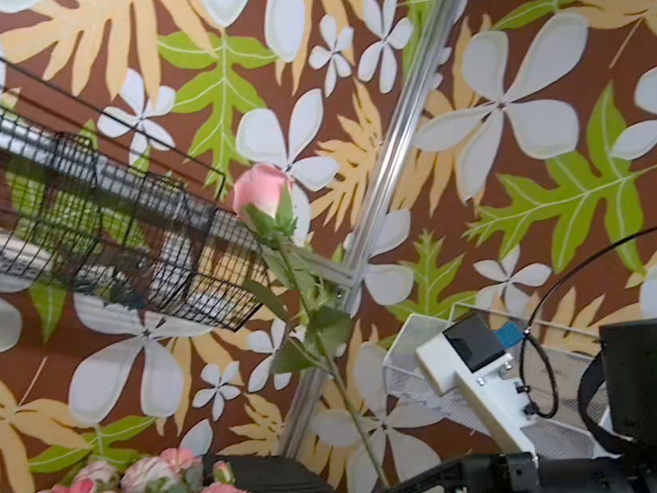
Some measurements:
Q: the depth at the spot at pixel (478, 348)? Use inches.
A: 13.8 in
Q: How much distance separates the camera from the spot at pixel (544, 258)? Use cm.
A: 82.4 cm
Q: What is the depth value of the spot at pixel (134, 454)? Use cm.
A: 71.2 cm
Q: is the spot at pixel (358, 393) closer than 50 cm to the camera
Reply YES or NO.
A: NO
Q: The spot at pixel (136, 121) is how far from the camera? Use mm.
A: 617 mm
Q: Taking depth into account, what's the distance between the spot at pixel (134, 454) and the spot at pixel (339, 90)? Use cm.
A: 60.4 cm
